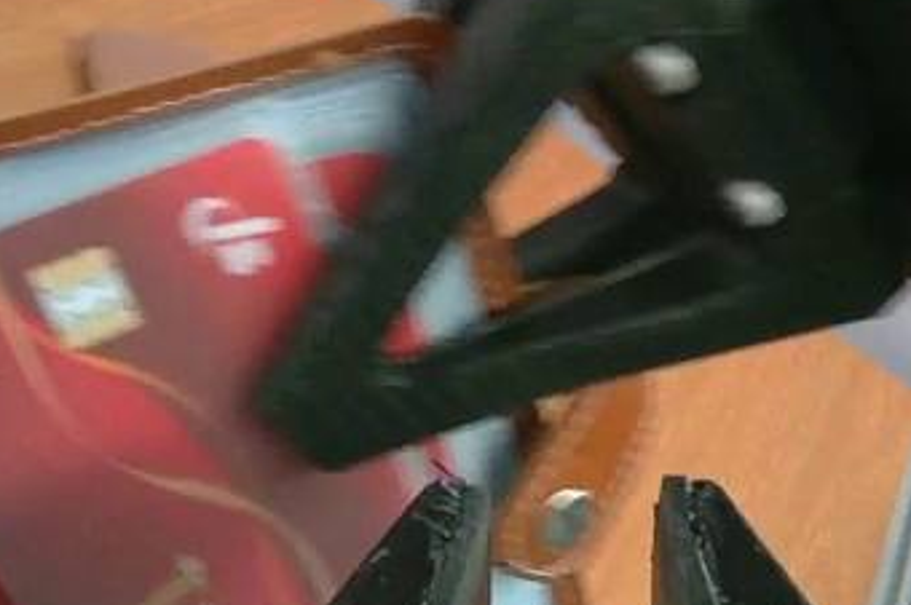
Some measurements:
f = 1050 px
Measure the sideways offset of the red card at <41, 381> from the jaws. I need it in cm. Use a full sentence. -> The sideways correction needed to align the end effector with the red card at <41, 381> is 6.2 cm to the left.
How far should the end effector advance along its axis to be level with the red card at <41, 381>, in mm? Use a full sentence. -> Along the tool axis, the red card at <41, 381> sits beyond the tool tip by 26 mm.
